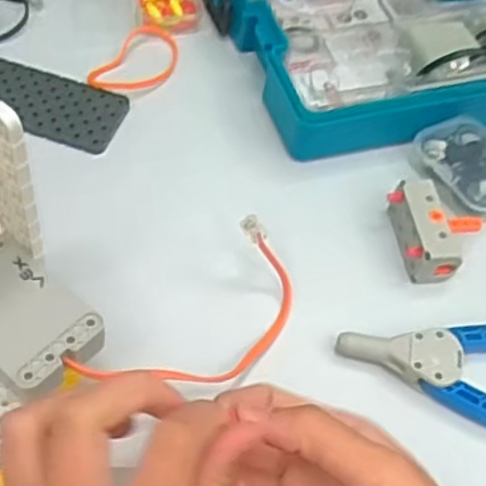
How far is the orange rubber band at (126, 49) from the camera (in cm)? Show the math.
Opposite edges: (162, 28), (101, 89)
Actual size ≈ 5.7 cm
Size in pixels = sqrt((162 - 101)^2 + (89 - 28)^2) = 86 px
Focal length ≈ 740 px
Distance from the camera = focal length * actual size / size in pixels = 740 * 5.7 / 86 = 49.0 cm
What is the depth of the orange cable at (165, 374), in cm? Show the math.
Opposite edges: (67, 379), (262, 227)
Actual size ≈ 12.3 cm
Size in pixels = sqrt((262 - 67)^2 + (379 - 227)^2) = 247 px
Distance from the camera = focal length * actual size / size in pixels = 740 * 12.3 / 247 = 36.9 cm
